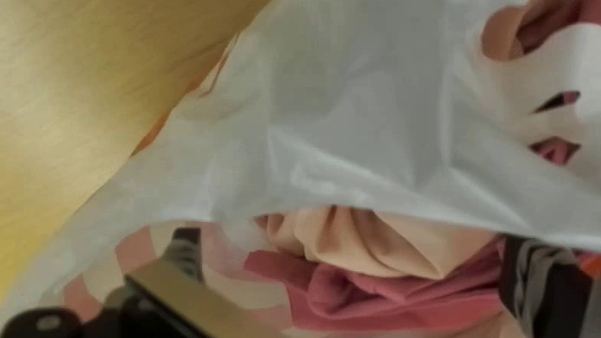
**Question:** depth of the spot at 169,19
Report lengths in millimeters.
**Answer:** About 308 millimeters.

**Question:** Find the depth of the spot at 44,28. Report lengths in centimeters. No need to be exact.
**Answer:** About 31 centimeters.

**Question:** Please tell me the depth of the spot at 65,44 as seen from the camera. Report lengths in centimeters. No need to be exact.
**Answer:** About 32 centimeters.

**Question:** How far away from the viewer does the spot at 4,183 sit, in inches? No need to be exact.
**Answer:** About 15 inches.

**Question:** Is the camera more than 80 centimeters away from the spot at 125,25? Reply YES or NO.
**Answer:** NO.

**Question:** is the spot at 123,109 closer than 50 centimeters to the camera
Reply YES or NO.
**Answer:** YES.

